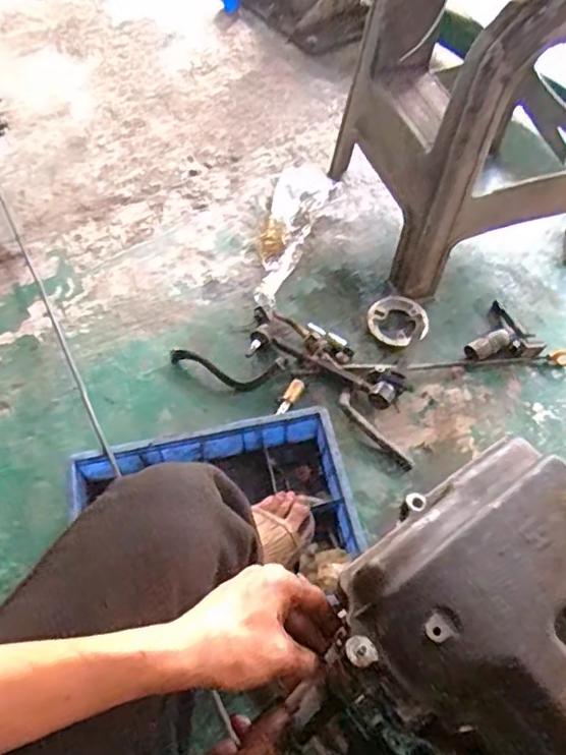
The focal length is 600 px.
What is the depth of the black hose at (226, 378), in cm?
112.9
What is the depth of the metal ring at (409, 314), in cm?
118.7
